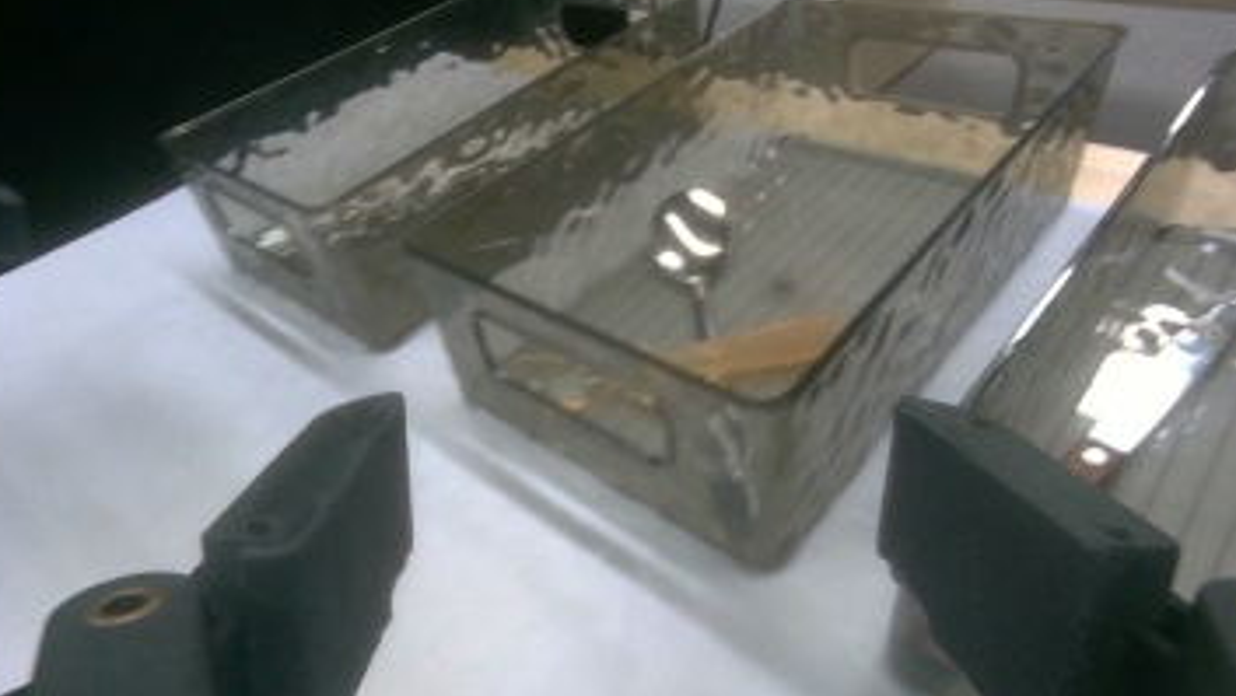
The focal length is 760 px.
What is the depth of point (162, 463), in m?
0.317
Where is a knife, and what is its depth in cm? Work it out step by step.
Position in the image: (1143, 382)
Edges: (1129, 350), (1180, 398)
Size in pixels = sqrt((1180 - 1129)^2 + (398 - 350)^2) = 70 px
Real size ≈ 2.3 cm
Distance = focal length * real size / size in pixels = 760 * 2.3 / 70 = 25.0 cm
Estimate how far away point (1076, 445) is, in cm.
25.1
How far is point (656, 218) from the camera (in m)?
0.352
